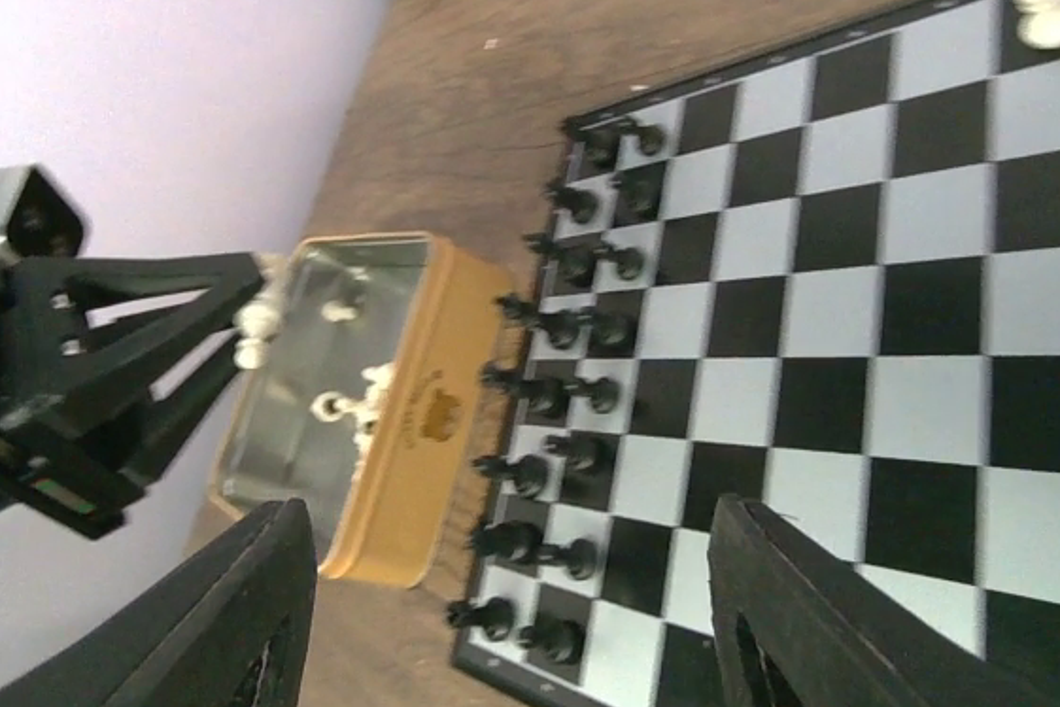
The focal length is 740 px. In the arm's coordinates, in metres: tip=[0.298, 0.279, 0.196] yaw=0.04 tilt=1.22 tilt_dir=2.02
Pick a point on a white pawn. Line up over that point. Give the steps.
White pawn: pixel (1055, 21)
Spot straight below the gripper: (972, 661)
Error right in the picture: about 0.082 m
Error up in the picture: about 0.168 m
Picture right, in the arm's axes = (cos(yaw), sin(yaw)) = (cos(0.04), sin(0.04)) = (0.999, 0.040)
Picture up, in the arm's axes = (-sin(yaw), cos(yaw)) = (-0.040, 0.999)
Move = error right * picture right + error up * picture up = 0.082 * (0.999, 0.040) + 0.168 * (-0.040, 0.999) = (0.075, 0.171) m
New position = tip + move = (0.298, 0.279) + (0.075, 0.171) = (0.373, 0.450) m
Distance to move = sqrt(0.075^2 + 0.171^2) = 0.187 m
Lined up already (within 0.02 m)? 0.187 >= 0.02, so no
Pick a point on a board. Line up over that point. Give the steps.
Board: pixel (866, 301)
Spot straight below the gripper: (972, 661)
Error right in the picture: about 0.002 m
Error up in the picture: about 0.107 m
Picture right, in the arm's axes = (cos(yaw), sin(yaw)) = (cos(0.04), sin(0.04)) = (0.999, 0.040)
Picture up, in the arm's axes = (-sin(yaw), cos(yaw)) = (-0.040, 0.999)
Move = error right * picture right + error up * picture up = 0.002 * (0.999, 0.040) + 0.107 * (-0.040, 0.999) = (-0.002, 0.107) m
New position = tip + move = (0.298, 0.279) + (-0.002, 0.107) = (0.296, 0.386) m
Distance to move = sqrt((-0.002)^2 + 0.107^2) = 0.107 m
Lined up already (within 0.02 m)? 0.107 >= 0.02, so no
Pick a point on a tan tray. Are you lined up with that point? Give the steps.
Tan tray: pixel (429, 320)
Spot straight below the gripper: (972, 661)
Error right in the picture: about -0.192 m
Error up in the picture: about 0.169 m
Picture right, in the arm's axes = (cos(yaw), sin(yaw)) = (cos(0.04), sin(0.04)) = (0.999, 0.040)
Picture up, in the arm's axes = (-sin(yaw), cos(yaw)) = (-0.040, 0.999)
Move = error right * picture right + error up * picture up = -0.192 * (0.999, 0.040) + 0.169 * (-0.040, 0.999) = (-0.199, 0.161) m
New position = tip + move = (0.298, 0.279) + (-0.199, 0.161) = (0.099, 0.440) m
Distance to move = sqrt((-0.199)^2 + 0.161^2) = 0.256 m
Lined up (within 0.02 m)? 0.256 >= 0.02, so no
